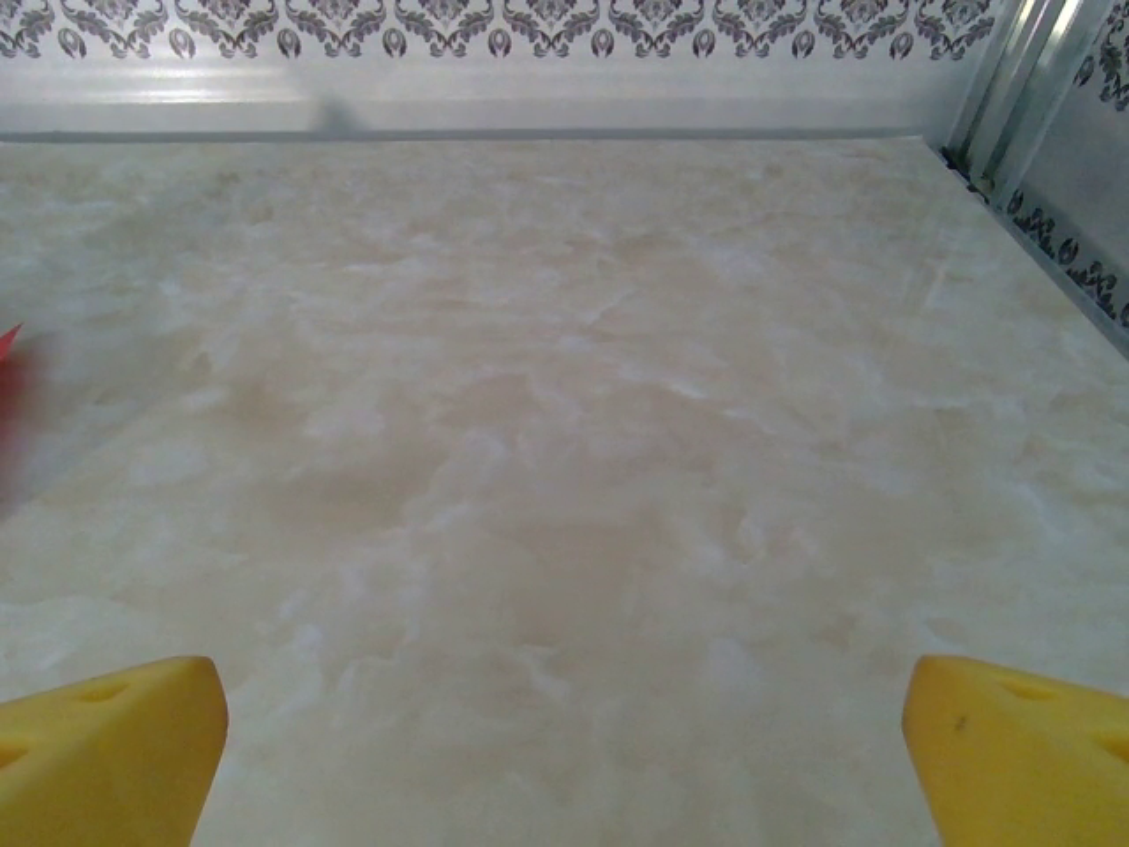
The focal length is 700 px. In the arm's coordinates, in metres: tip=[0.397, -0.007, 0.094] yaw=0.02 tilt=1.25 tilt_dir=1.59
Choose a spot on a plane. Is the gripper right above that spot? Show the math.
Plane: pixel (6, 344)
Going straight down, the gripper lands: below the image
Offset right in the image ~ -0.202 m
Offset up in the image ~ 0.160 m
Image right, in the arm's axes = (cos(yaw), sin(yaw)) = (cos(0.02), sin(0.02)) = (1.000, 0.020)
Image up, in the arm's axes = (-sin(yaw), cos(yaw)) = (-0.020, 1.000)
Move = offset right * image right + offset up * image up = -0.202 * (1.000, 0.020) + 0.160 * (-0.020, 1.000) = (-0.205, 0.156) m
Target = tip + move = (0.397, -0.007) + (-0.205, 0.156) = (0.192, 0.149) m
Distance to move = sqrt((-0.205)**2 + 0.156**2) = 0.258 m
Lined up (within 0.02 m)? 0.258 >= 0.02, so no
